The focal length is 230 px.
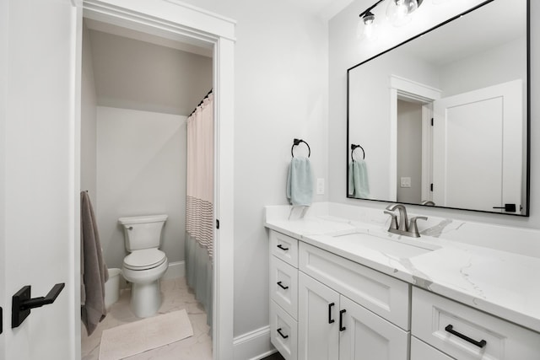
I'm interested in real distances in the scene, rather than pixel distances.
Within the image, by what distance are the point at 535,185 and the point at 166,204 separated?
3.01 m

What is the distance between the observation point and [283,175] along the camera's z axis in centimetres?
170

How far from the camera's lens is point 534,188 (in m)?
0.93

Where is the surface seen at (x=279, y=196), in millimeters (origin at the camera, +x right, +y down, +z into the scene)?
(71, 123, 1698)

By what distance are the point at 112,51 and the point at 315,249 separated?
101 inches

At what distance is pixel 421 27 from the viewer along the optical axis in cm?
132

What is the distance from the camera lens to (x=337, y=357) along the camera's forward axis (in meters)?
1.07

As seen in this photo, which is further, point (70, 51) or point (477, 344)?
point (70, 51)

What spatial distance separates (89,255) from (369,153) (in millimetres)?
1924

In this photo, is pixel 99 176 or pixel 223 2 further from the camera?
pixel 99 176

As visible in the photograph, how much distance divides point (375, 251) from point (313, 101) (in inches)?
49.2

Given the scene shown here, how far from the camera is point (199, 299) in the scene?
220 centimetres

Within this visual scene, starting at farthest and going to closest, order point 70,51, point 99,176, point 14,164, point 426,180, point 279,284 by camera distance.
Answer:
1. point 99,176
2. point 279,284
3. point 426,180
4. point 70,51
5. point 14,164

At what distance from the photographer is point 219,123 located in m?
1.47

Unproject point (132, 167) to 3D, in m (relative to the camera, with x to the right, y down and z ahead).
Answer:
(-1.57, -0.14, 2.65)

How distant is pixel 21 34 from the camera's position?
56 cm

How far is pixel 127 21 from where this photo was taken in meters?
1.27

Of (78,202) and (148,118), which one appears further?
(148,118)

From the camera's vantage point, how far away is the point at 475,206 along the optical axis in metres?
1.10

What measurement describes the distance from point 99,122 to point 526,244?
11.0ft

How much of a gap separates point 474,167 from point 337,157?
0.86m

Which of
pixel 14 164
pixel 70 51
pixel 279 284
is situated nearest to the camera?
pixel 14 164

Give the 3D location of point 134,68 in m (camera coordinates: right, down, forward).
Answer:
(-1.40, -1.15, 2.41)
